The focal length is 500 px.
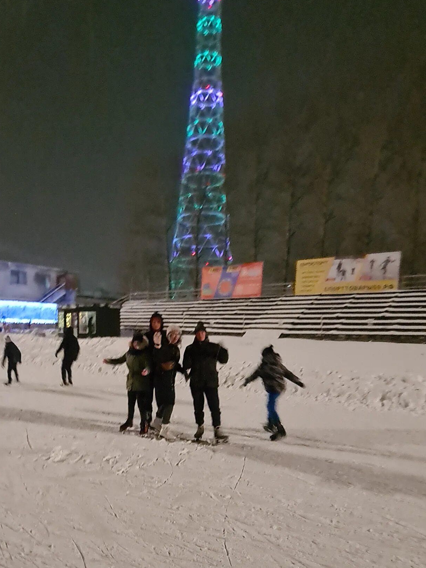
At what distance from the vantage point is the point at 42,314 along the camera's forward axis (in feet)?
148

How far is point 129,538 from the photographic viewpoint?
3.53m

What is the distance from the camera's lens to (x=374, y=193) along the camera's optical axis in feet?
109

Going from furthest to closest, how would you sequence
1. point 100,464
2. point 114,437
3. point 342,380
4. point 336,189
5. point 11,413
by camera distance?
point 336,189
point 342,380
point 11,413
point 114,437
point 100,464

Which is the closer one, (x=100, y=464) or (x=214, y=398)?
(x=100, y=464)

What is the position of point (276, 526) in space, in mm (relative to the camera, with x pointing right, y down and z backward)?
(528, 2003, -3943)

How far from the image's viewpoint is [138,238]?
41882 mm

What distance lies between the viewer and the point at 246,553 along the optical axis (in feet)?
11.2

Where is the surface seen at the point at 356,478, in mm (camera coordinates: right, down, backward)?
(1574, 2151, -5438)

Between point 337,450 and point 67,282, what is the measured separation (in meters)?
46.5

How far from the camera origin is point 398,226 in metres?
32.5

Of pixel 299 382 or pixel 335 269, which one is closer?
pixel 299 382

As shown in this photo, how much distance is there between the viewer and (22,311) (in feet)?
145

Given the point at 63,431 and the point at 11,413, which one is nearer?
the point at 63,431

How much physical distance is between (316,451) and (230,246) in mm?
32466

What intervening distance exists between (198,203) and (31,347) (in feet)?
62.4

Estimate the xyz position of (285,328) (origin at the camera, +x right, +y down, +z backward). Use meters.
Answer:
(3.24, 2.13, -23.40)

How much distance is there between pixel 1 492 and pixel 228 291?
24.7 m

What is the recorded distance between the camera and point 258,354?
17.9m

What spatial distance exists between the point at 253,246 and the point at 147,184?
10.4 metres

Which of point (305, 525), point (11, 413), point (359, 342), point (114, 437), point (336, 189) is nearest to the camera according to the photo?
point (305, 525)

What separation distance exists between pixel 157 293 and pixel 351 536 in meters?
31.5

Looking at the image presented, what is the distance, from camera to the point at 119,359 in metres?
7.78
